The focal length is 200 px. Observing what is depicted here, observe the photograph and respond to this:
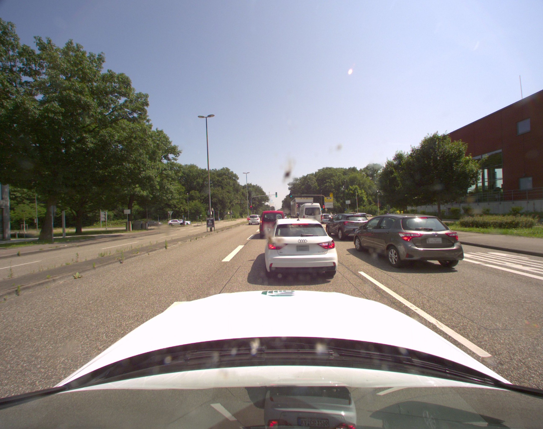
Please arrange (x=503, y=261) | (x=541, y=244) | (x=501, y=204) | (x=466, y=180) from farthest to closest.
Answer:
(x=501, y=204)
(x=466, y=180)
(x=541, y=244)
(x=503, y=261)

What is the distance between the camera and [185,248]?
9593 millimetres

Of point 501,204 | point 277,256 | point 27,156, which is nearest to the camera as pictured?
point 277,256

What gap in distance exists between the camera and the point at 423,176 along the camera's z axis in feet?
59.0

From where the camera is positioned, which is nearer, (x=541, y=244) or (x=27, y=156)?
(x=541, y=244)

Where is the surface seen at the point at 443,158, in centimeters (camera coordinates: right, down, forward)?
(1406, -451, 1695)

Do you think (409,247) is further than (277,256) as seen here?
Yes

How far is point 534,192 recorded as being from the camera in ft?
66.3

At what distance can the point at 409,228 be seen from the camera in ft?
18.1

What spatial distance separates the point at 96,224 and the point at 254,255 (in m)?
83.1

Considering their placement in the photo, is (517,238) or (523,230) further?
(523,230)

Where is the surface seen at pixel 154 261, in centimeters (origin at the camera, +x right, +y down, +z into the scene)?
(-404, 160, 678)

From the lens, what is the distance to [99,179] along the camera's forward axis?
67.6 ft

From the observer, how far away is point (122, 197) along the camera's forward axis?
3727cm

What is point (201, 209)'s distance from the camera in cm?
7546

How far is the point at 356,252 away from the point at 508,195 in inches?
1066

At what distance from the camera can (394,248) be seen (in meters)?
5.66

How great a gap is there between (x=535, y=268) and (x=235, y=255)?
8734 mm

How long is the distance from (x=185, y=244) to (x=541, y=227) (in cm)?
1900

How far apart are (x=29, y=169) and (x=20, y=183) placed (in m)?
1.37

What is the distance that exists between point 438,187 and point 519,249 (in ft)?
42.2

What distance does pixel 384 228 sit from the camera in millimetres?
6355

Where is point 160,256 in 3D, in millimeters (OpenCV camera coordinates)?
(-4246, 1589, 7489)
